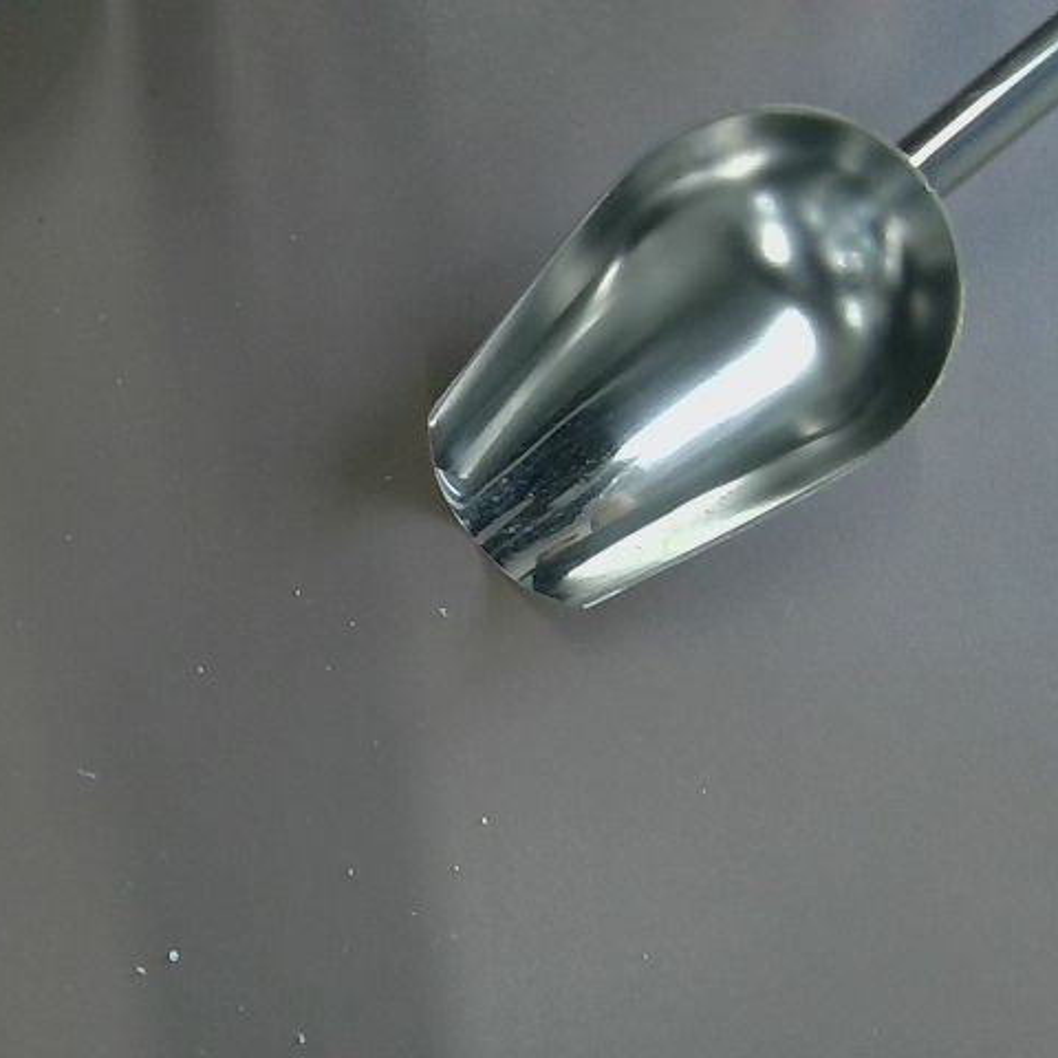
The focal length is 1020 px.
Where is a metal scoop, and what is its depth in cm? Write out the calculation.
Location: (708, 419)
Edge pixels: (684, 134), (935, 385)
Span in the image = √((935 − 684)² + (385 − 134)²) = 355 px
Physical span ≈ 9.3 cm
Distance from the camera = focal length × physical span ÷ span in the image = 1020 × 9.3 ÷ 355 = 26.7 cm
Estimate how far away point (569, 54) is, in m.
0.301
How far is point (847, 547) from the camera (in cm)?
29.7
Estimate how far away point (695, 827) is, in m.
0.300
